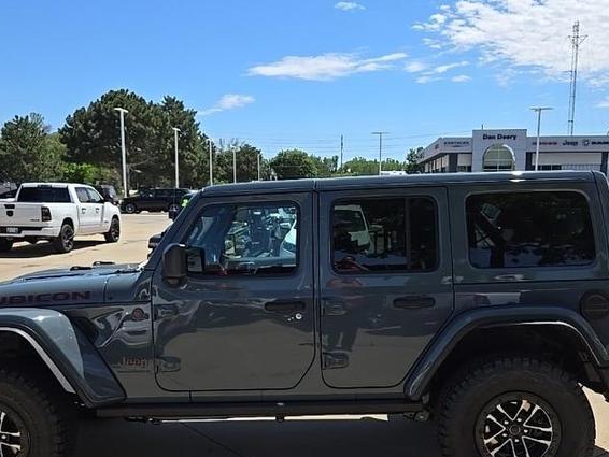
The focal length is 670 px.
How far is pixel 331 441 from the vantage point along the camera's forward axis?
4.87 meters

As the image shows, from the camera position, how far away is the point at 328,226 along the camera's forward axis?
12.8 feet

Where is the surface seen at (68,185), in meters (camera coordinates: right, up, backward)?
(-7.15, 1.28, -20.48)

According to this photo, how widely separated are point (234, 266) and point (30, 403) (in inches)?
54.4

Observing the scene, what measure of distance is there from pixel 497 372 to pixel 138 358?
2.05 metres

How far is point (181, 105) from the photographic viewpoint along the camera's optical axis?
78.5m

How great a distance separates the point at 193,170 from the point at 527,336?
2828 inches

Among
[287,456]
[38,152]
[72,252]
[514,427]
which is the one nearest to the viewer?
[514,427]

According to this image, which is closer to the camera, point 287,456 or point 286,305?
point 286,305

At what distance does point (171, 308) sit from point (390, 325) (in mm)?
1255

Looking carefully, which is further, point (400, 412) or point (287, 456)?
point (287, 456)

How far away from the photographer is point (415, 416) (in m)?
4.08

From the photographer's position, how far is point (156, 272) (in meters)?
3.87

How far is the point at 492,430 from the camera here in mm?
3759

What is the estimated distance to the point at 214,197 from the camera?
3.97 metres

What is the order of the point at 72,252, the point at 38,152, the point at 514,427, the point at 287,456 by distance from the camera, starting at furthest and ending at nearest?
1. the point at 38,152
2. the point at 72,252
3. the point at 287,456
4. the point at 514,427

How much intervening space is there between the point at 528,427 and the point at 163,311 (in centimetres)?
220

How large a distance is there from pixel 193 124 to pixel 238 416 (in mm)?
75217

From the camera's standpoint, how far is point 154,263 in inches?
153

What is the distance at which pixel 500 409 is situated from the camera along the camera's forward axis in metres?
3.75

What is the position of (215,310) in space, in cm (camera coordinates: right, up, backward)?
(-51, -47, -381)

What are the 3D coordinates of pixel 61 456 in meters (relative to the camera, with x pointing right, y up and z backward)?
(-1.41, -1.33, -3.83)
